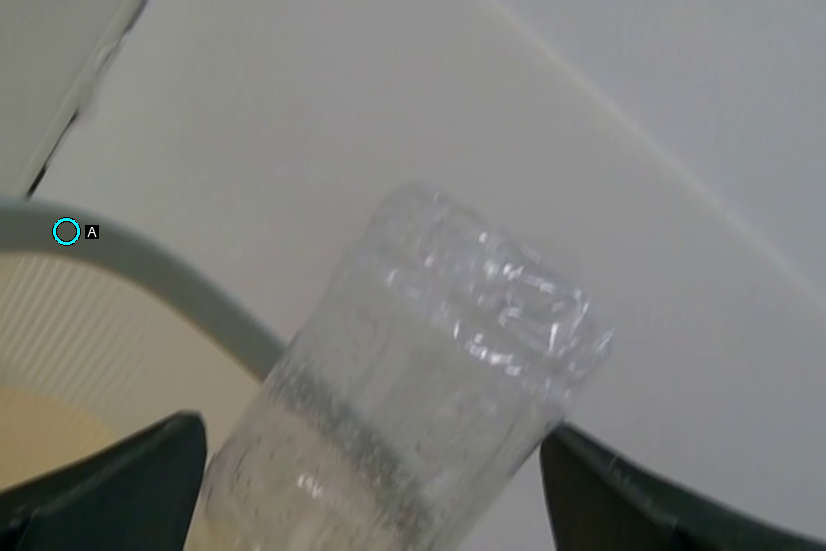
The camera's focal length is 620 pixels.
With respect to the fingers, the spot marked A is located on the left.
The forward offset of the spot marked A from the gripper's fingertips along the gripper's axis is 151 mm.
